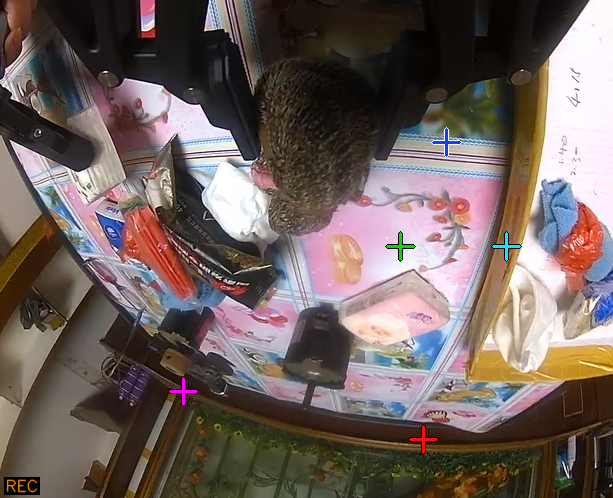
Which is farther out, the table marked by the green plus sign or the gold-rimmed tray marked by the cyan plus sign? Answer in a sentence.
The table is the farther one.
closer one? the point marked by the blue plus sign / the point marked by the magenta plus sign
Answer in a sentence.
The point marked by the blue plus sign sits closer.
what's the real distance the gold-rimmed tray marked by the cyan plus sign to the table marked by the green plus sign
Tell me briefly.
Roughly 0.076 m.
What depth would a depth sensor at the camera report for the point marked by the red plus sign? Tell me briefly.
Approximately 0.987 m.
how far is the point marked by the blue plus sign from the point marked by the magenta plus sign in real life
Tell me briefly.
About 1.606 m, straight-line.
